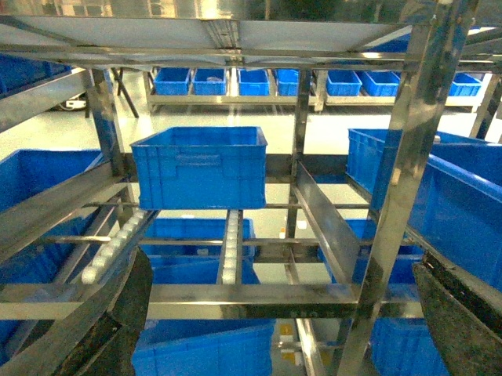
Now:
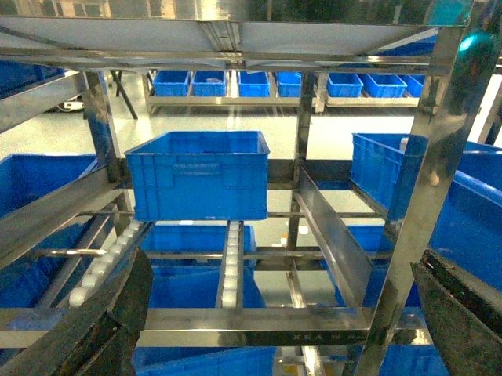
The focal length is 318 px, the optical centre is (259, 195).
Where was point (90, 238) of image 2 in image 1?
[97, 227]
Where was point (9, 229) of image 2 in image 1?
[22, 215]
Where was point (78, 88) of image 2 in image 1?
[84, 85]
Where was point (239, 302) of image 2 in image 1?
[238, 279]
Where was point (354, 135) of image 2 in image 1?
[350, 130]
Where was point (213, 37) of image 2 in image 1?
[214, 35]
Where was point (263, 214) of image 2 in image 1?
[262, 203]
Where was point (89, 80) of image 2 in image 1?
[94, 77]
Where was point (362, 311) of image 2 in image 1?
[351, 287]
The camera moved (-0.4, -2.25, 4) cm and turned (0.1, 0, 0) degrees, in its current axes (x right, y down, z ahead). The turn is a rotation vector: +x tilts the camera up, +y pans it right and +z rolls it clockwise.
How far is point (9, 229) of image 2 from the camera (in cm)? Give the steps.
In image 1: (22, 215)
Lens distortion: small
Without the rotation = (22, 215) rotated by (-0.1, 0, 0) degrees = (22, 216)
Shift in x = 22 - 9 = 13 px
Pixels from centre = 22 - 259 = -237 px
Depth = (focal length × move right - pixels from centre × move ahead) / shift = (318 × (-0.4) - (-237) × 4) / 13 = (-127.2 - (-948)) / 13 = 820.8 / 13 = 63.1 cm
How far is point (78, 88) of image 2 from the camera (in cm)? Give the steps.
In image 1: (84, 85)
Lens distortion: small
Without the rotation = (84, 85) rotated by (-0.1, 0, 0) degrees = (84, 86)
Shift in x = 84 - 78 = 6 px, too small to triangulate
Depth ≈ 90.6 cm
